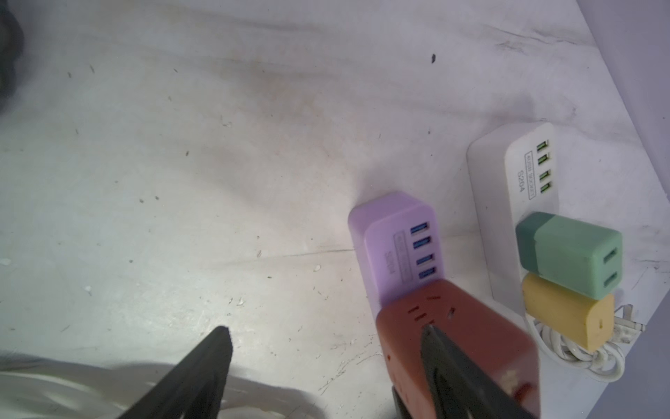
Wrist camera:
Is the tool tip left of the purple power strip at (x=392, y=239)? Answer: Yes
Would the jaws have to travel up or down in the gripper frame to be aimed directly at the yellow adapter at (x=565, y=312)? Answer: Down
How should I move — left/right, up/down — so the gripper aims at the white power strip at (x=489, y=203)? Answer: Right by 12.9 centimeters, up by 0.4 centimeters
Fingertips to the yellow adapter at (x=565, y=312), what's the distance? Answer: 19.4 centimeters
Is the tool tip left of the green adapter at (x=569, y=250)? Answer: Yes
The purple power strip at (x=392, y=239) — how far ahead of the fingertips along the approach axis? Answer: 5.7 centimeters
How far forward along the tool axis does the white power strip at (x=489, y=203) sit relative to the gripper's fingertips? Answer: 11.0 centimeters
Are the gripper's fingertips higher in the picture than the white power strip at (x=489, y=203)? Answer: No
